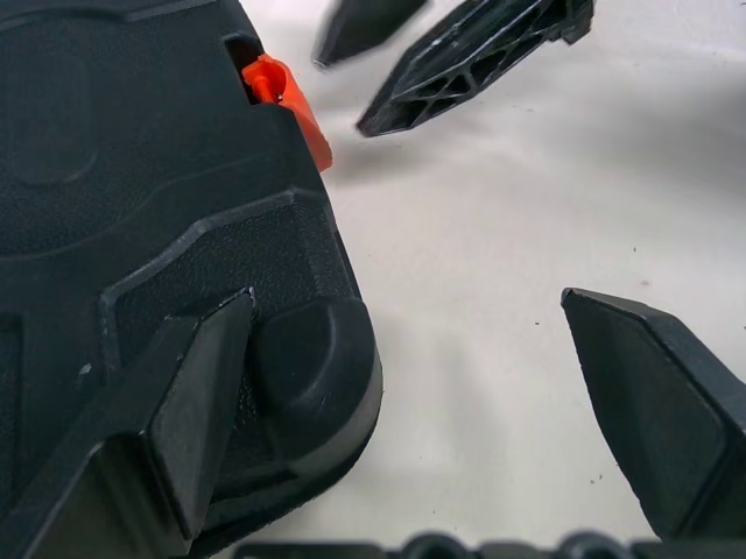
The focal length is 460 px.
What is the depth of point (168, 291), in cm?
10.3
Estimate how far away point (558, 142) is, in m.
0.21
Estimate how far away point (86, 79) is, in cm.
13.6
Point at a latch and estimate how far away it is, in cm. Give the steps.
Location: (284, 98)
Endpoints: (253, 61), (331, 151)
Size in pixels = sqrt((331 - 253)^2 + (151 - 61)^2) = 119 px
Real size ≈ 3.8 cm
Depth = focal length * real size / size in pixels = 460 * 3.8 / 119 = 14.7 cm
